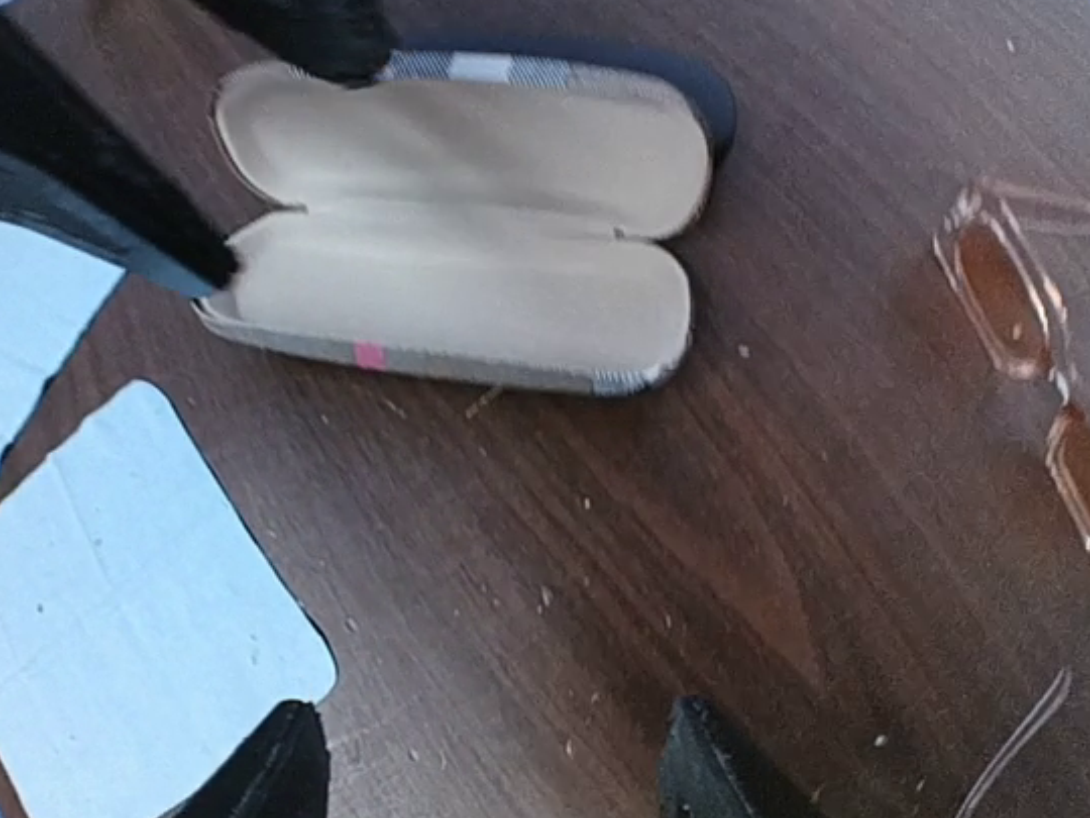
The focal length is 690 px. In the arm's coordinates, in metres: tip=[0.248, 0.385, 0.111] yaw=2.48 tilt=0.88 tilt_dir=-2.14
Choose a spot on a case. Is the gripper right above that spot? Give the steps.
Case: at (477, 205)
Spot straight below the gripper: (533, 710)
Offset right in the picture ≈ -0.010 m
Offset up in the picture ≈ 0.154 m
Picture right, in the arm's axes = (cos(yaw), sin(yaw)) = (cos(2.48), sin(2.48)) = (-0.789, 0.614)
Picture up, in the arm's axes = (-sin(yaw), cos(yaw)) = (-0.614, -0.789)
Move = offset right * picture right + offset up * picture up = -0.010 * (-0.789, 0.614) + 0.154 * (-0.614, -0.789) = (-0.087, -0.128) m
Goal = tip + move = (0.248, 0.385) + (-0.087, -0.128) = (0.161, 0.257) m
Length of the move = sqrt((-0.087)^2 + (-0.128)^2) = 0.155 m
Lined up (within 0.02 m)? 0.155 >= 0.02, so no
